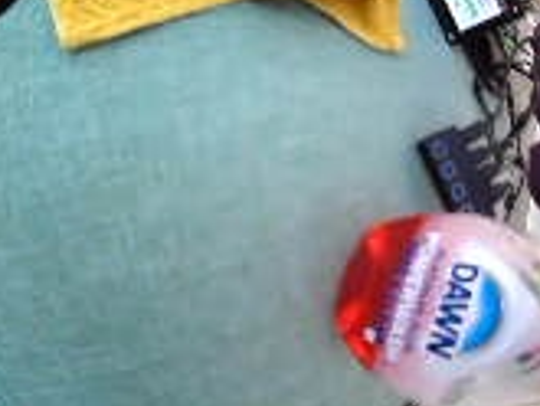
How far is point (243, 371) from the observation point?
151mm

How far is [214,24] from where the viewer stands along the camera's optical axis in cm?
13.4

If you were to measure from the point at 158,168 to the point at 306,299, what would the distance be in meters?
0.115

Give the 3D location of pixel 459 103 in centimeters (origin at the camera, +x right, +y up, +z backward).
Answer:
(21.0, 9.8, -23.1)

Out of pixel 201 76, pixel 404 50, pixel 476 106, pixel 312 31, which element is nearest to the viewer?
pixel 201 76

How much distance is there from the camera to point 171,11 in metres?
0.120

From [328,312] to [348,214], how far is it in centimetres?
6.8

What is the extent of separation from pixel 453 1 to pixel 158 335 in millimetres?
414

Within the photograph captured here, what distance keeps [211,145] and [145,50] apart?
66 mm

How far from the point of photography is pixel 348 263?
0.174 meters

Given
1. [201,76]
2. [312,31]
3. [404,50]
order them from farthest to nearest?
[404,50] → [312,31] → [201,76]

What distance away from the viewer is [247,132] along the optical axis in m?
0.146

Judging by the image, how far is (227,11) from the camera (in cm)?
13.6

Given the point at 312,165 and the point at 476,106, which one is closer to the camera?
the point at 312,165

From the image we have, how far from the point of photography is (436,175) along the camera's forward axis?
19.3 cm

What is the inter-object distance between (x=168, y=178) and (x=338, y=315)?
0.437 ft

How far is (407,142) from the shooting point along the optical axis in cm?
19.4

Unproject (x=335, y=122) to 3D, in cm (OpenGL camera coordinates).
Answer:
(4.3, 5.2, -16.7)

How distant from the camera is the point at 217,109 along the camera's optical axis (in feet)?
0.455

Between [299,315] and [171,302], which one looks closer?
[171,302]

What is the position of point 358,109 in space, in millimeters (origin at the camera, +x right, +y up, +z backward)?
(63, 64, -174)

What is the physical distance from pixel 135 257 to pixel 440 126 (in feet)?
0.864

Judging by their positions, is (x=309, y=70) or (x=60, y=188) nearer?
(x=60, y=188)
